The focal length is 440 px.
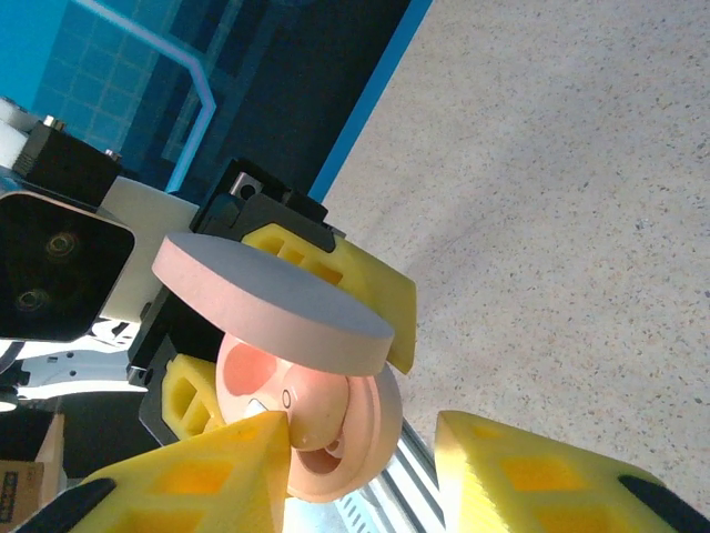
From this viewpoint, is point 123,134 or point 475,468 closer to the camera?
point 475,468

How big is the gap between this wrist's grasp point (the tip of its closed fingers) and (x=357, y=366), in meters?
0.014

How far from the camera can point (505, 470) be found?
0.220 ft

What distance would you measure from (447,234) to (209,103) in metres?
0.422

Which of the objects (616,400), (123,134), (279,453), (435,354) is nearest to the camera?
(279,453)

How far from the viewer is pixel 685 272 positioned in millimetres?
318

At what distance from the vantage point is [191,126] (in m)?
0.662

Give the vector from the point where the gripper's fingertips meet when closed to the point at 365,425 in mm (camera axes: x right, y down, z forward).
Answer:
(1, 1, 6)

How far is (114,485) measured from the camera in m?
0.062

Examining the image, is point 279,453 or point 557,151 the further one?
point 557,151

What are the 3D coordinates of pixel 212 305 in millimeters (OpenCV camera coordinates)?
(-29, 7, 88)

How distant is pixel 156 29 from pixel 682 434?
725 millimetres

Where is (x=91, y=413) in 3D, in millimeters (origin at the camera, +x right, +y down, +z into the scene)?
(-1106, 595, 1795)

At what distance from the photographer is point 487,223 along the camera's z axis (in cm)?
46.6

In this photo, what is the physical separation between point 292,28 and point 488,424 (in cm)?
71.5

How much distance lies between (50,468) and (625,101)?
2166 mm

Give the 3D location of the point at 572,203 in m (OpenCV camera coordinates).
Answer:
(0.200, -0.062, 0.399)

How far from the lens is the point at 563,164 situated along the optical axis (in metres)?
0.417

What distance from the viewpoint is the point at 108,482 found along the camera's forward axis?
0.062 m

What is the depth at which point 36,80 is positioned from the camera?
0.556 meters

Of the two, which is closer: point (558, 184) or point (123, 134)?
point (558, 184)

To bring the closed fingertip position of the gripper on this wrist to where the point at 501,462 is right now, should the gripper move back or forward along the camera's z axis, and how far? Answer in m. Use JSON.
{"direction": "back", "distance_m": 0.025}

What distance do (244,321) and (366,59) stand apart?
2.452ft

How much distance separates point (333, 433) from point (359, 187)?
589mm

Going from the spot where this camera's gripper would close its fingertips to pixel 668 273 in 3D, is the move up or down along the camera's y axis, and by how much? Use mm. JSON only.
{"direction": "up", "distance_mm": 33}

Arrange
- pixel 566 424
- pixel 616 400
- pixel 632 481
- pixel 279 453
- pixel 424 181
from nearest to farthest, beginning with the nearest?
pixel 632 481
pixel 279 453
pixel 616 400
pixel 566 424
pixel 424 181

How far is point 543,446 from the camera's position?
0.072 metres
